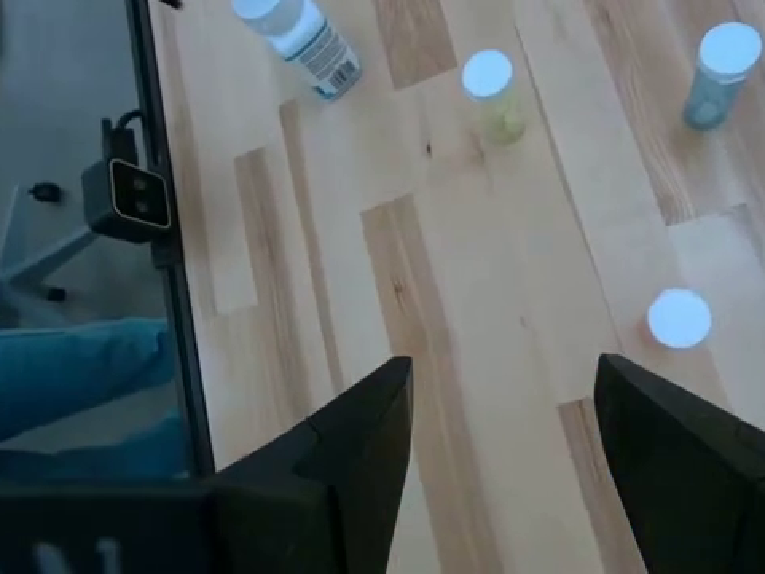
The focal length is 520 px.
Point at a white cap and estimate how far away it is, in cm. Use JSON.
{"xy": [679, 318], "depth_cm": 22.8}
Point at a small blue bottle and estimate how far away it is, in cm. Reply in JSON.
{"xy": [732, 40], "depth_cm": 23.9}
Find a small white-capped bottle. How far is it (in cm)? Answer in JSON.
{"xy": [488, 74], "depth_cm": 27.0}
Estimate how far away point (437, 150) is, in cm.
34.0
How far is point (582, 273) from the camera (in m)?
0.303
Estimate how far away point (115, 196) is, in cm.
33.7
